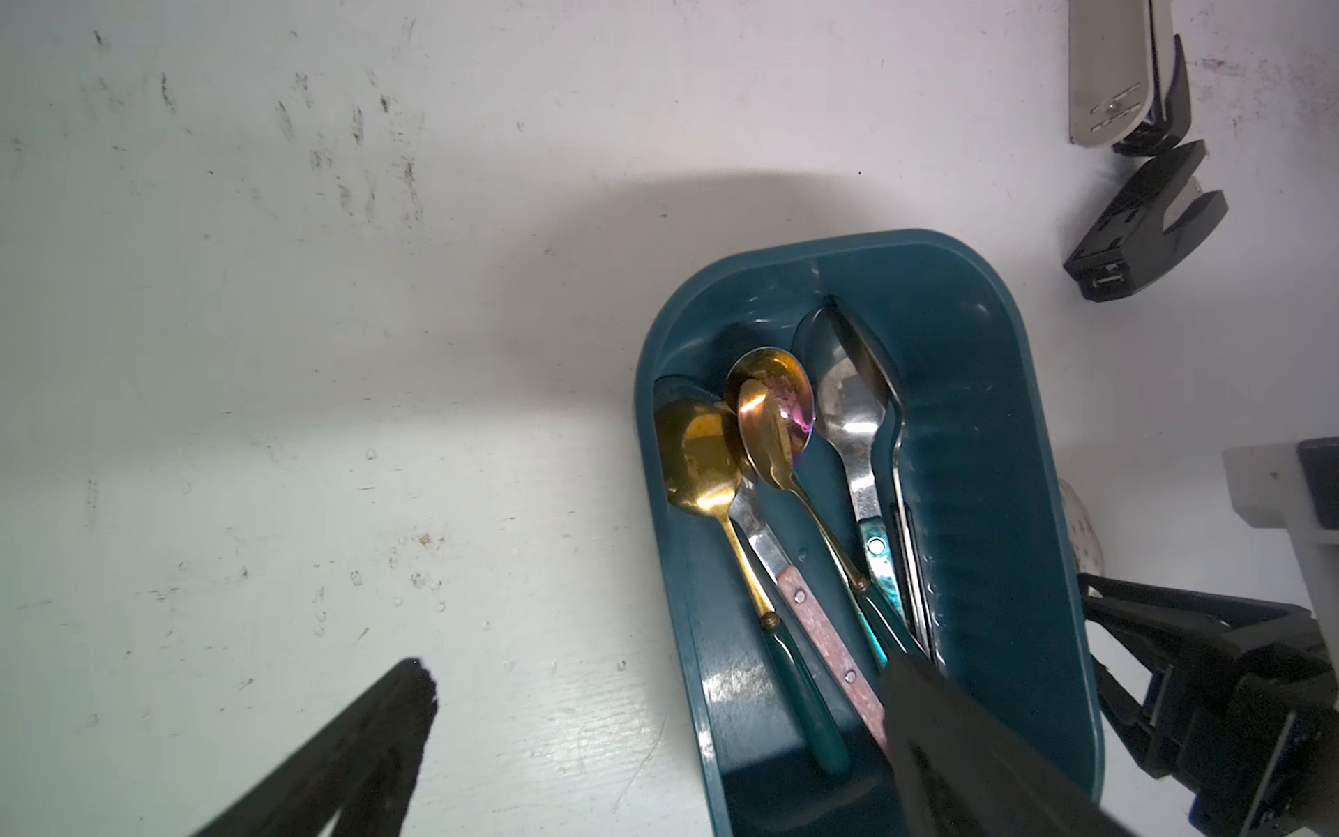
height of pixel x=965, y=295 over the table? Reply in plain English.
Pixel x=965, y=295 is 5.8 centimetres above the table.
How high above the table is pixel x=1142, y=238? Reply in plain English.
Relative to the table, the height of pixel x=1142, y=238 is 2.9 centimetres.
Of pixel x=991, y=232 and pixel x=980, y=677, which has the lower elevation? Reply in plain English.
Of pixel x=991, y=232 and pixel x=980, y=677, pixel x=991, y=232 is lower.
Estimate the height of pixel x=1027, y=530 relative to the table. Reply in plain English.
Pixel x=1027, y=530 is 5.5 centimetres above the table.
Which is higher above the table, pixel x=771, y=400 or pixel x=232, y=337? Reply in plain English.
Of pixel x=771, y=400 and pixel x=232, y=337, pixel x=771, y=400 is higher.
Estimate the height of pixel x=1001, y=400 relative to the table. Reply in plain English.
Pixel x=1001, y=400 is 5.5 centimetres above the table.
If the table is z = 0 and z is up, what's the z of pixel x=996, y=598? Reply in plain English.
Measured up from the table, pixel x=996, y=598 is at 3.6 centimetres.
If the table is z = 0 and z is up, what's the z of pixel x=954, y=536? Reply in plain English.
Pixel x=954, y=536 is 2.1 centimetres above the table.
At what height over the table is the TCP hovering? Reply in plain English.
To bring its tips level with the table, the hand must descend 11.7 centimetres.
